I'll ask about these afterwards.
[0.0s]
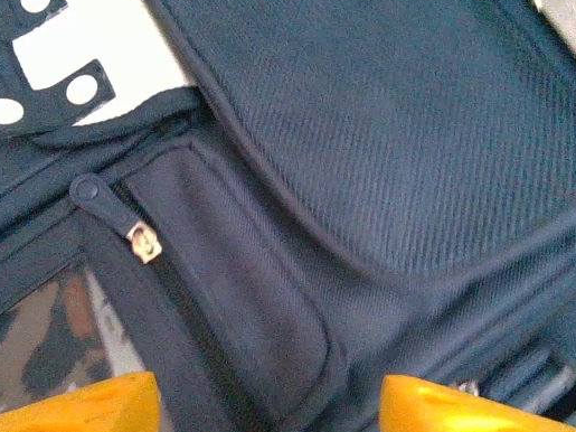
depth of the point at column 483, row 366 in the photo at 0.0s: 14 cm
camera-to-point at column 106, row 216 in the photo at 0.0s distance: 16 cm
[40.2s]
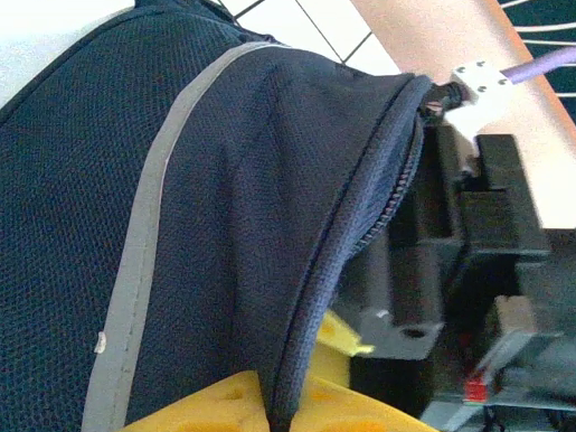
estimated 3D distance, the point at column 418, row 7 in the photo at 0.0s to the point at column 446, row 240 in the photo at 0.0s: 8 cm
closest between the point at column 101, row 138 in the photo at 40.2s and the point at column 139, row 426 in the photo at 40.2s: the point at column 139, row 426 in the photo at 40.2s
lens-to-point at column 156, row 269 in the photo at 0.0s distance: 16 cm
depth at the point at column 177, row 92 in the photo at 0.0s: 17 cm
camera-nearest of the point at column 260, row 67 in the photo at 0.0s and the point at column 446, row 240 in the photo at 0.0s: the point at column 446, row 240 in the photo at 0.0s
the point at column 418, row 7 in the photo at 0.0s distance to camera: 16 cm
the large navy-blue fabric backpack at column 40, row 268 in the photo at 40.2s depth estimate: 15 cm
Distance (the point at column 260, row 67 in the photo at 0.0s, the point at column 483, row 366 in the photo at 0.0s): 13 cm
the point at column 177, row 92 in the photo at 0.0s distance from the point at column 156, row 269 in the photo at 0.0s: 7 cm
